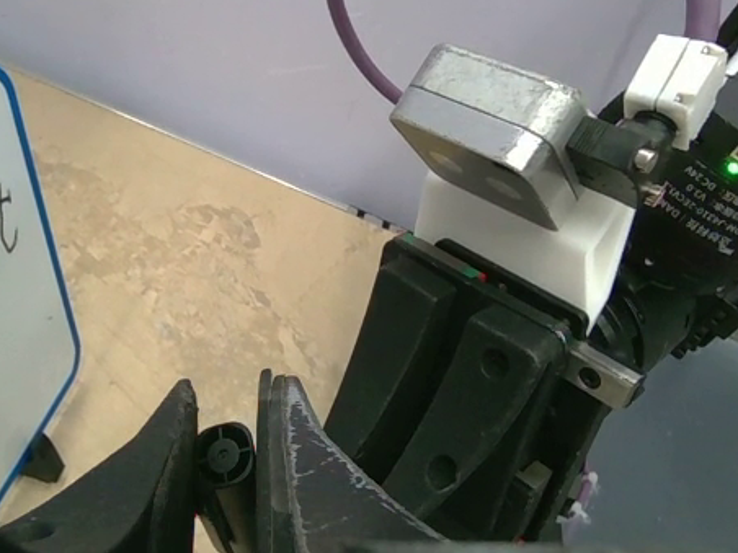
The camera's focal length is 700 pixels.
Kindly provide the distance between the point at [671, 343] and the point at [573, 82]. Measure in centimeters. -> 46.1 cm
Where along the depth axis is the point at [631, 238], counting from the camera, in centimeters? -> 24.6 cm
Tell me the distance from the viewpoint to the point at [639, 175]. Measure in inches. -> 6.3 in
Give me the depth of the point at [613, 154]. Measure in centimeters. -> 15.9 cm
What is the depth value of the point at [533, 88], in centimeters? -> 16.4 cm
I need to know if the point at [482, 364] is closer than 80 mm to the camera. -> no
